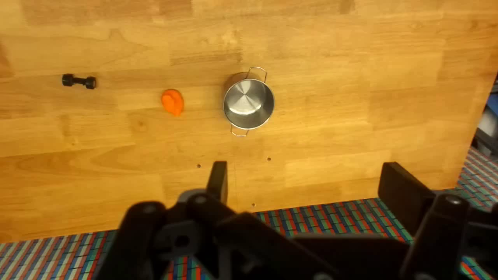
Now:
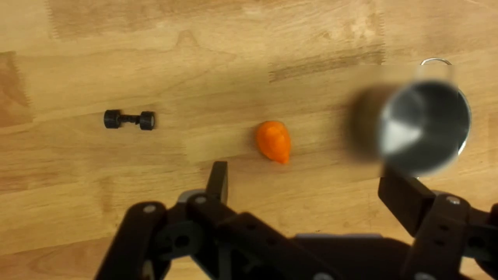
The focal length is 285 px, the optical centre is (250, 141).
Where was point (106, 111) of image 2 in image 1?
[63, 74]
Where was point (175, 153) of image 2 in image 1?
[110, 104]
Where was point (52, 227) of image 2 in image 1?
[30, 143]
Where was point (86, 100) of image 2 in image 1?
[49, 66]
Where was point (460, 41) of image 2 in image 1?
[288, 52]
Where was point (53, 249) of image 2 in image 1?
[31, 156]
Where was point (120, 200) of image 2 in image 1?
[75, 129]
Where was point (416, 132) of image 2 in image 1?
[259, 103]
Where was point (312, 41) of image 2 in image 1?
[197, 43]
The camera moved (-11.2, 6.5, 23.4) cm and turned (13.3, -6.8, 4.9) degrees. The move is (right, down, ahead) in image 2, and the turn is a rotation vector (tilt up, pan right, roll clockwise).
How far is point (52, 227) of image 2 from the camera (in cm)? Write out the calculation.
Match in image 1: (30, 143)
Lens distortion: small
Without the rotation = (30, 143) rotated by (-13.3, 6.8, -4.9) degrees = (77, 224)
Parallax in x = 77 - 52 = 25 px
Pixels from centre = 77 - 250 = -173 px
Depth = (focal length · move right - pixels from centre · move ahead) / parallax = (285 · (-11.2) - (-173) · 23.4) / 25 = (-3192 - (-4048.2)) / 25 = 856.2 / 25 = 34.2 cm
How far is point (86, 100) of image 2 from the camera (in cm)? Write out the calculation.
Match in image 1: (49, 66)
Lens distortion: small
Without the rotation = (49, 66) rotated by (-13.3, 6.8, -4.9) degrees = (98, 151)
Parallax in y = 151 - 100 = 51 px
Pixels from centre = 151 - 141 = 10 px
Depth = (focal length · move down - pixels from centre · move ahead) / parallax = (285 · 6.5 - 10 · 23.4) / 51 = (1852.5 - 234) / 51 = 1618.5 / 51 = 31.7 cm
